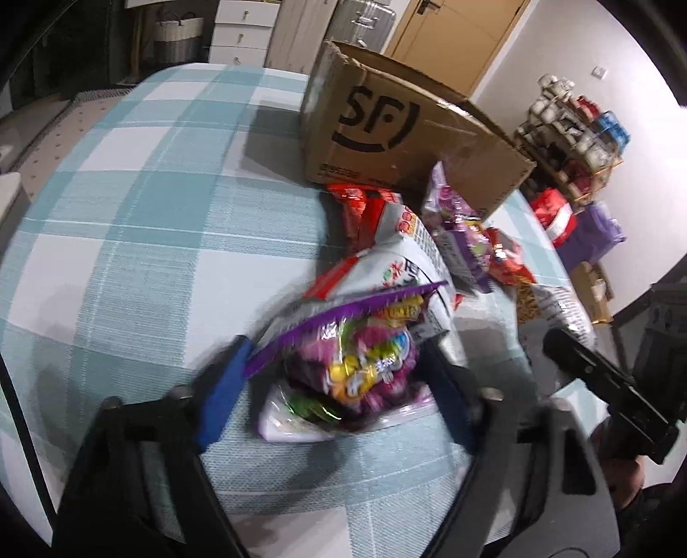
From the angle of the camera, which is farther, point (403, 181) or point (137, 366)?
point (403, 181)

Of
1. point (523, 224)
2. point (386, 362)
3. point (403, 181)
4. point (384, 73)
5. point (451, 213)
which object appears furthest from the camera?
point (523, 224)

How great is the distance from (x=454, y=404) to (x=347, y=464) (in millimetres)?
78

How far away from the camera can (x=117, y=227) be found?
135mm

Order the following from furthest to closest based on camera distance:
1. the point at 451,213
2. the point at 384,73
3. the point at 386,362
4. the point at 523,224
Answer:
the point at 523,224
the point at 451,213
the point at 384,73
the point at 386,362

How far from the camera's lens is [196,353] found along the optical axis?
0.119 m

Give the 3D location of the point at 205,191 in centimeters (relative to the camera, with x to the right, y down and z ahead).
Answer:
(-10.0, -5.9, 17.6)

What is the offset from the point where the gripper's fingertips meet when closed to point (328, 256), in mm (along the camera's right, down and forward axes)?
(-6, -44, 51)

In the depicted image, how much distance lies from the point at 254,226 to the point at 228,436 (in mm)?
133

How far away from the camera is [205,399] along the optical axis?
68 mm

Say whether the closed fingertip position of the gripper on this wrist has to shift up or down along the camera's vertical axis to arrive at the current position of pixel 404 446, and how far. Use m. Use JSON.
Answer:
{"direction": "down", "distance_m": 0.068}

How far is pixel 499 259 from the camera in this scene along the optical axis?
21.7 cm

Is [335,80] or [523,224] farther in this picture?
[523,224]

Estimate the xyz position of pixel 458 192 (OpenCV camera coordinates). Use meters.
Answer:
(0.113, -0.073, 0.220)

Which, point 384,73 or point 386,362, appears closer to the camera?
point 386,362

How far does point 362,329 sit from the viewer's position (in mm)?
106

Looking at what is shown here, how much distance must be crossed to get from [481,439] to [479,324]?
0.545ft

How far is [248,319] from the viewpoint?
14.0cm

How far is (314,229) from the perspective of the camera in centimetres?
19.2

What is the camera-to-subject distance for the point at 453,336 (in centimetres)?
18.2

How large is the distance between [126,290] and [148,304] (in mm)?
19

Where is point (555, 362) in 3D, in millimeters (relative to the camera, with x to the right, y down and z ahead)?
(149, 63, 125)

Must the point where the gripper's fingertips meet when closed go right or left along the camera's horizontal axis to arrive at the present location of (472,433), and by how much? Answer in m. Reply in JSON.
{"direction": "right", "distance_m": 0.040}

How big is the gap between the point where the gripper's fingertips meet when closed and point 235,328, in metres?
0.055

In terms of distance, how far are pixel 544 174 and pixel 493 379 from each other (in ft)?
6.009

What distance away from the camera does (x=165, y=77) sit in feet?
0.895

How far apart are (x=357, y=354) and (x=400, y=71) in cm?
31.8
